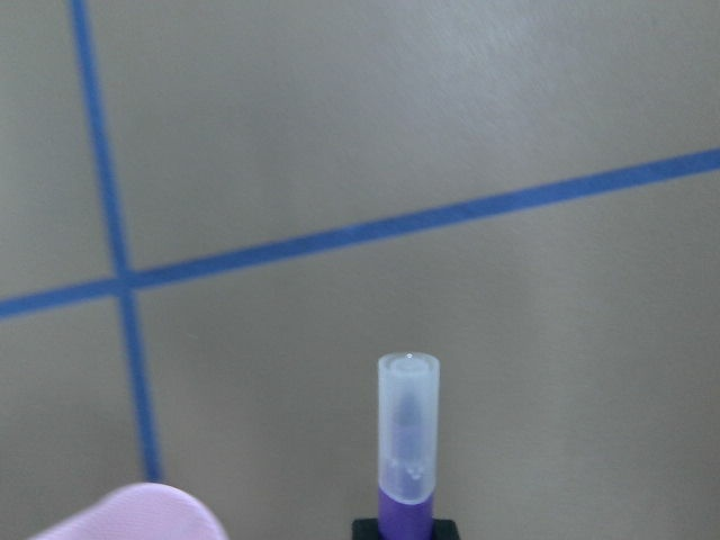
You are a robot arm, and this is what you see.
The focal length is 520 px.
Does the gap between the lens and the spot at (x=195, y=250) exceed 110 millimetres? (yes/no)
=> Yes.
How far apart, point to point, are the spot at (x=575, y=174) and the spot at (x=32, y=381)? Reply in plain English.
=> Somewhere around 306 millimetres.
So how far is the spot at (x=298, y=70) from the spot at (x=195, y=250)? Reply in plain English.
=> About 112 millimetres.
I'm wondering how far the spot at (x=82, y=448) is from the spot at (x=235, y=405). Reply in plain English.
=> Close to 87 millimetres.
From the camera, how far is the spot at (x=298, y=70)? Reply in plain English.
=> Estimated at 281 millimetres.
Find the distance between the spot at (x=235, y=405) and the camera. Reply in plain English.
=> It's about 266 millimetres away.
